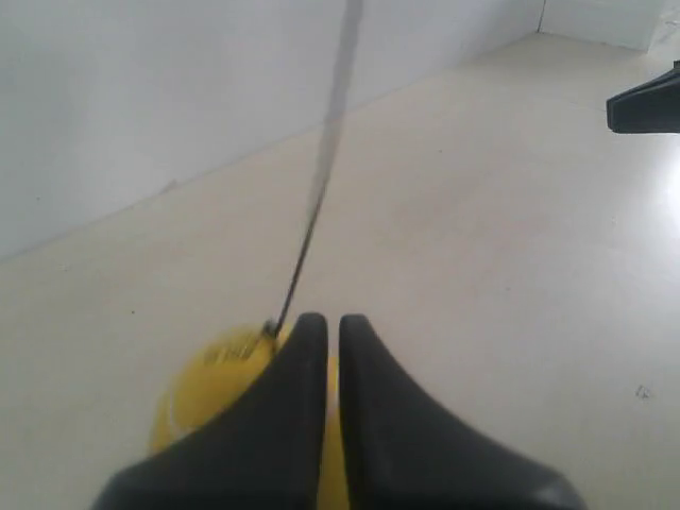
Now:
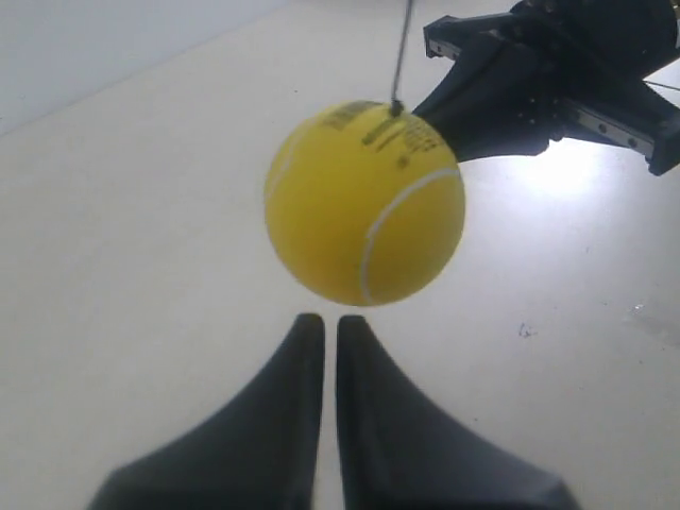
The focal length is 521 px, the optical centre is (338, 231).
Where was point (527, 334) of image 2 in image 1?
[645, 396]
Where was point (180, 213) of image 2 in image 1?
[339, 242]
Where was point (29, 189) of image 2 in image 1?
[227, 208]
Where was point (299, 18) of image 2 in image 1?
[452, 80]
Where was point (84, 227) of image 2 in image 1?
[266, 244]
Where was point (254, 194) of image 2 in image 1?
[401, 234]
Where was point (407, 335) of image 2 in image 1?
[528, 375]
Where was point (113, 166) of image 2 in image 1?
[289, 197]
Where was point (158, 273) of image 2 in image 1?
[320, 288]
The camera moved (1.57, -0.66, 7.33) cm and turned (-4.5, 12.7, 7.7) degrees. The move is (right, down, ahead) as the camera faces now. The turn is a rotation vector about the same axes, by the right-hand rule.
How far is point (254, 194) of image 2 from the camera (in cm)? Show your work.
In image 1: (401, 234)
Lens distortion: small
With the camera's turn undone = (401, 234) rotated by (4.5, -12.7, -7.7) degrees = (282, 192)
Parallax in x = 282 - 254 = 28 px
Pixels from centre = 282 - 338 = -56 px
Depth = (focal length · move right - pixels from centre · move ahead) / parallax = (521 · 1.57 - (-56) · 7.33) / 28 = (817.97 - (-410.48)) / 28 = 1228.45 / 28 = 43.9 cm
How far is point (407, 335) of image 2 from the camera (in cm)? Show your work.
In image 1: (528, 375)
Lens distortion: small
With the camera's turn undone = (528, 375) rotated by (4.5, -12.7, -7.7) degrees = (417, 308)
Parallax in y = 308 - 335 = -27 px
Pixels from centre = 308 - 231 = 77 px
Depth = (focal length · move down - pixels from centre · move ahead) / parallax = (521 · (-0.66) - 77 · 7.33) / (-27) = (-343.86 - 564.41) / (-27) = -908.27 / (-27) = 33.6 cm
